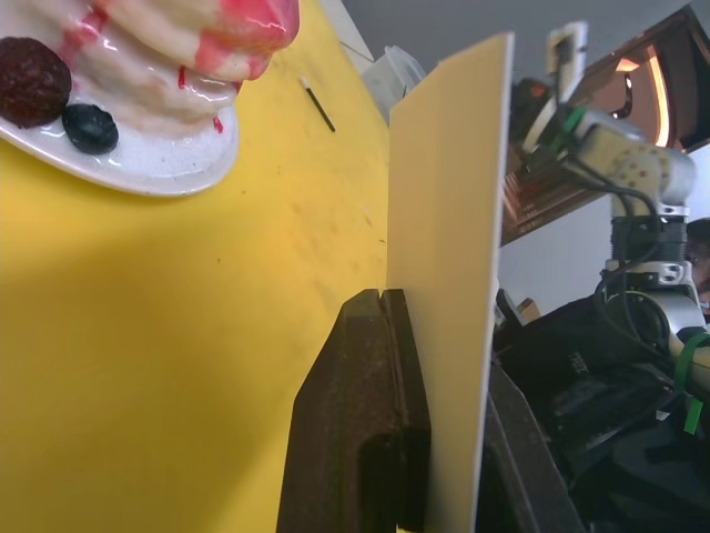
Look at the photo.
Need depth of the plate at pixel (x=144, y=168) from the camera. [m] Leave out the unit.
0.128
How far does point (x=372, y=69) lie from the point of view of this shot? [m] Leave out the unit.
0.456
Give the depth of point (x=151, y=144) relative to the camera. [m] Leave out the unit.
0.132
